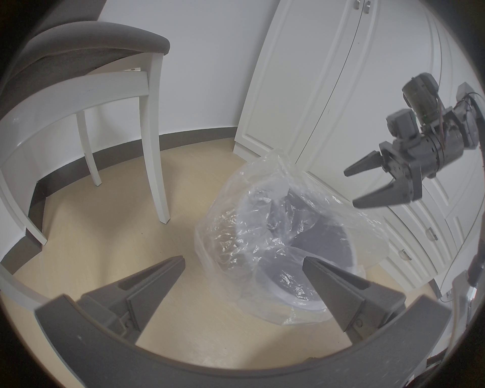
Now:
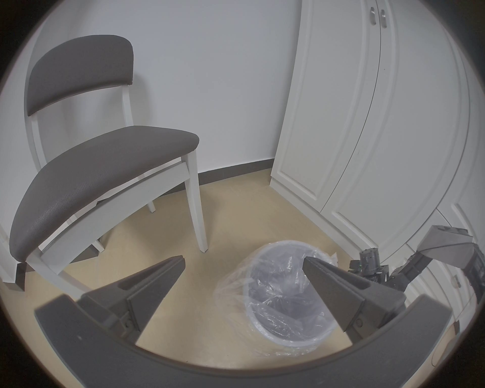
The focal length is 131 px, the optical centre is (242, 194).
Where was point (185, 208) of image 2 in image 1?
[138, 177]
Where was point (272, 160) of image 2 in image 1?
[235, 127]
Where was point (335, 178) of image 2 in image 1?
[304, 137]
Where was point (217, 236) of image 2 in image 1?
[180, 203]
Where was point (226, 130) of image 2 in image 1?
[187, 88]
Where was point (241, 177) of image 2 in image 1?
[202, 145]
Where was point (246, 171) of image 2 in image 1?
[206, 138]
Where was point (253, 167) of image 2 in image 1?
[215, 134]
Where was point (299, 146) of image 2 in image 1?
[267, 106]
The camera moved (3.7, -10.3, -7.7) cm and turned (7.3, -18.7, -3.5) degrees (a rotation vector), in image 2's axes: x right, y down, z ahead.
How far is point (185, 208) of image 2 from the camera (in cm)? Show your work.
Match in image 1: (138, 177)
Lens distortion: too large to triangulate
Depth by eye ≈ 66.8 cm
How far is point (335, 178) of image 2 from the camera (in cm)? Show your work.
Match in image 1: (304, 137)
Lens distortion: too large to triangulate
Depth by eye ≈ 51.0 cm
